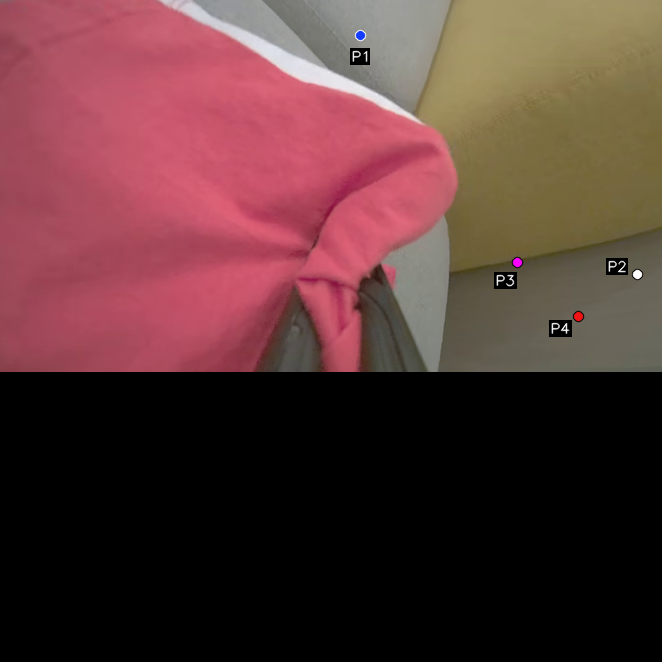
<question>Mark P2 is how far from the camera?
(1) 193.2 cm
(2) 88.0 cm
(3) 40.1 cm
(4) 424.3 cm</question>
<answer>3</answer>
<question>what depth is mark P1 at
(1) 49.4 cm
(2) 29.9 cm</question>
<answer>1</answer>
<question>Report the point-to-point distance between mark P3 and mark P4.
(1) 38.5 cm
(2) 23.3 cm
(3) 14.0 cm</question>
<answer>3</answer>
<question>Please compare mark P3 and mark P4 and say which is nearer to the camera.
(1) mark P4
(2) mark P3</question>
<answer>1</answer>
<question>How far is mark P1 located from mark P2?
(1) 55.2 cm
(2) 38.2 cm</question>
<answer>1</answer>
